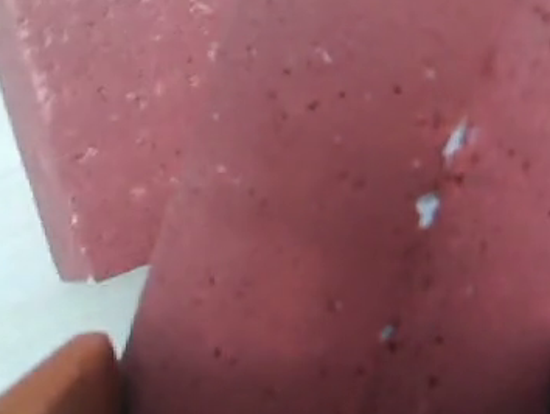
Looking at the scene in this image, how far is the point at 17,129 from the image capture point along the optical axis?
0.26m

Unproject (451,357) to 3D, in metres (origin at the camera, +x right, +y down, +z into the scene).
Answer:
(0.024, 0.020, 0.103)

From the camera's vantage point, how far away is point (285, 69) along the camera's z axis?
0.347 ft

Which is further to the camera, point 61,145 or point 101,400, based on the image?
point 61,145

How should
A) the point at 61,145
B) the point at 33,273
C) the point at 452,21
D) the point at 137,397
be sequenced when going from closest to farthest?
1. the point at 452,21
2. the point at 137,397
3. the point at 61,145
4. the point at 33,273

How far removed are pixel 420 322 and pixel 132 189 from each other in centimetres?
15.2

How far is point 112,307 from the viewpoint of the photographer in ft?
0.92

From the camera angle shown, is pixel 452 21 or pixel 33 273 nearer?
pixel 452 21

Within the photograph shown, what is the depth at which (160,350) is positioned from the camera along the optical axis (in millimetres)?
115

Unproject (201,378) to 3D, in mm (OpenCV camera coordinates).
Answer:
(-10, 24, 111)

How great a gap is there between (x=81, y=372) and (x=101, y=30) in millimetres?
153

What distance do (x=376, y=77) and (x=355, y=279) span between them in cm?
2.7

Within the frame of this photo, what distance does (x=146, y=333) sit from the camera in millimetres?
117

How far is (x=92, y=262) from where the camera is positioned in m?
0.23

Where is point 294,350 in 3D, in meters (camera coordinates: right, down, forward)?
(0.003, 0.019, 0.104)

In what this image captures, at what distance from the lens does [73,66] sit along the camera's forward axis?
231mm

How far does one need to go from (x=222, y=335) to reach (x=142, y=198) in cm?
13.4

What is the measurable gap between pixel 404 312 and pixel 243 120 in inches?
1.39

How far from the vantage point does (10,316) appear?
264 millimetres

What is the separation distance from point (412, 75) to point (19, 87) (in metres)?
0.17

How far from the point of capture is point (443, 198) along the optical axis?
0.10 meters

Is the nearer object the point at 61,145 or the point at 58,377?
the point at 58,377

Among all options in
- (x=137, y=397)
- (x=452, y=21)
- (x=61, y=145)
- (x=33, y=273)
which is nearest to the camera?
(x=452, y=21)
